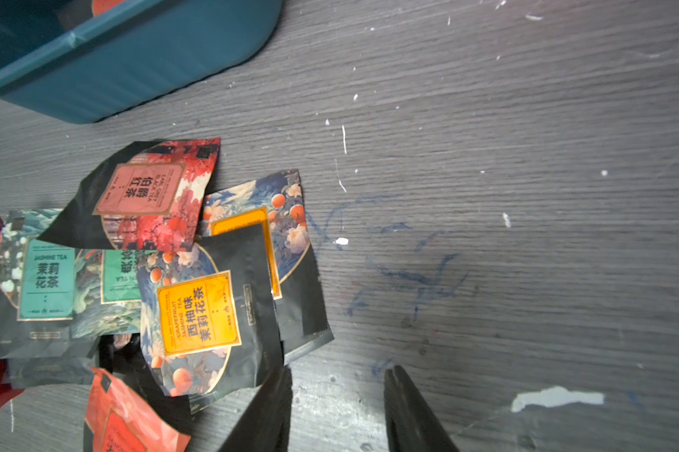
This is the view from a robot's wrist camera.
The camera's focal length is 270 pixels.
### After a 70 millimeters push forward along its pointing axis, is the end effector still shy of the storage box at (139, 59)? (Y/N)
Y

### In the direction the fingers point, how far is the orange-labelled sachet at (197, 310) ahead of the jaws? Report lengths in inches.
The along-axis distance from the fingertips to the orange-labelled sachet at (197, 310) works out to 1.8 inches.

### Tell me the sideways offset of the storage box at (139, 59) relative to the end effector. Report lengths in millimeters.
Lining my fingers up with the storage box at (139, 59) takes a sideways move of 124 millimeters left.

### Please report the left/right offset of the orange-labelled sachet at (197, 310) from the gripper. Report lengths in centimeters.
To be in line with the orange-labelled sachet at (197, 310), the fingertips should slide 7.9 centimeters left.

